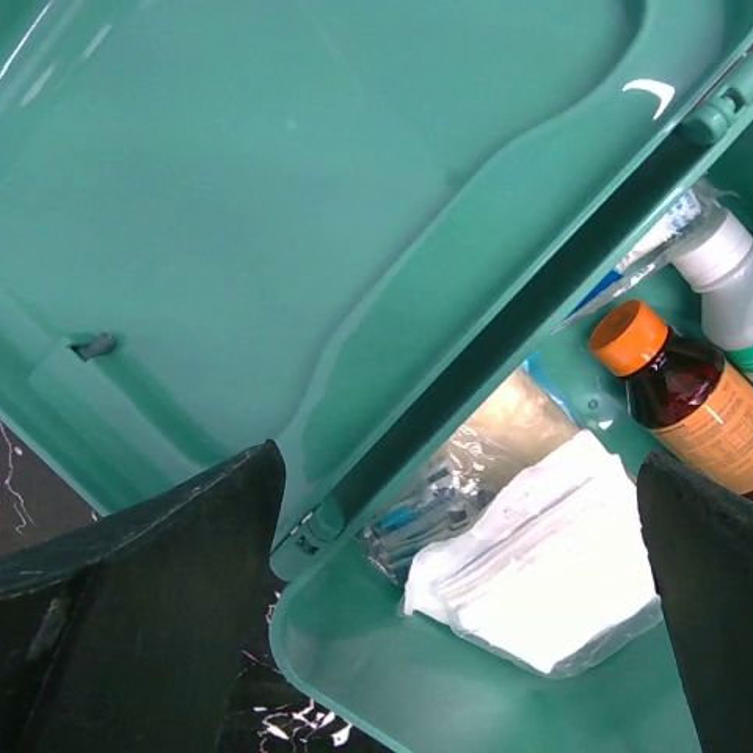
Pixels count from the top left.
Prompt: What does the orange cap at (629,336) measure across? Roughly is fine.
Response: 27 mm.

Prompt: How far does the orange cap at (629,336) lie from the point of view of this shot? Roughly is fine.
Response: 237 mm.

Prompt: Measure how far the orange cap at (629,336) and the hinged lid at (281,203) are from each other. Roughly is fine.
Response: 136 mm.

